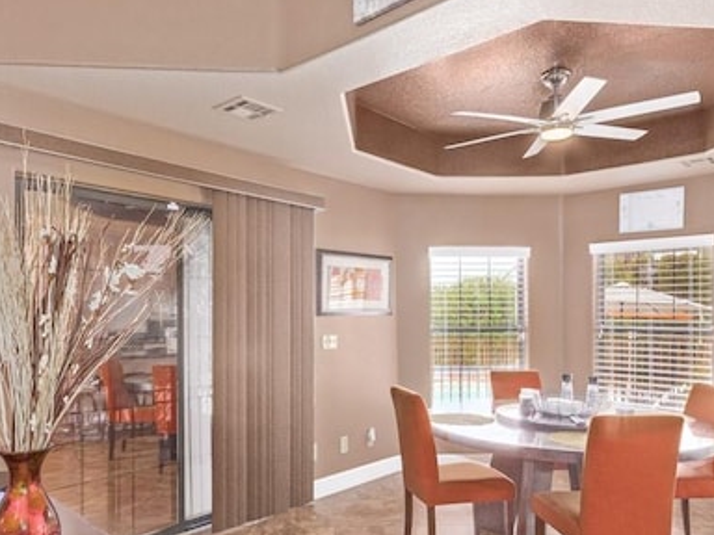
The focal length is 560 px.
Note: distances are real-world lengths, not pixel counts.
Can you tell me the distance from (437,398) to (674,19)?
355cm

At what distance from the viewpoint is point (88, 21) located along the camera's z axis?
2616 millimetres

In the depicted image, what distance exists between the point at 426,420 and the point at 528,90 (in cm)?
221

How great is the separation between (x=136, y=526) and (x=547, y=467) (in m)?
2.45

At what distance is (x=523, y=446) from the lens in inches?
102

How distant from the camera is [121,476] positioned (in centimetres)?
325

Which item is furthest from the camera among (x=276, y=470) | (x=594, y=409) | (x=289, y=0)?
(x=276, y=470)

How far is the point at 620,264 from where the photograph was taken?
4.91 metres

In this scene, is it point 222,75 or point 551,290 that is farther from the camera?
point 551,290

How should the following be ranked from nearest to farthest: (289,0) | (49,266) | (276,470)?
(49,266) → (289,0) → (276,470)

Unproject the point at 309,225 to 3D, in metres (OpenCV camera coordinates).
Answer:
(-0.36, -0.30, 4.21)

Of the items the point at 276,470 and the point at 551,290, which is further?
the point at 551,290

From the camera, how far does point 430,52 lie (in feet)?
8.30

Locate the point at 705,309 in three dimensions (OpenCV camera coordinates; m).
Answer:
(2.77, 0.35, 4.48)

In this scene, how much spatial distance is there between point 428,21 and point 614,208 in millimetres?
3323

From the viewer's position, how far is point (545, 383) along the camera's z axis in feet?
16.6

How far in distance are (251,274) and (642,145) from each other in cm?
303

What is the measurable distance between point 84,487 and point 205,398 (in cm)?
86

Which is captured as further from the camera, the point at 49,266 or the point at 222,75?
the point at 222,75

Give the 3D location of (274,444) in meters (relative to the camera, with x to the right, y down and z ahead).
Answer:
(-0.59, 1.26, 3.82)

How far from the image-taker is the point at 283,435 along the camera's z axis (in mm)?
3864

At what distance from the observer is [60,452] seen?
120 inches

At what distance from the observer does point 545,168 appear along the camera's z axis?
469cm
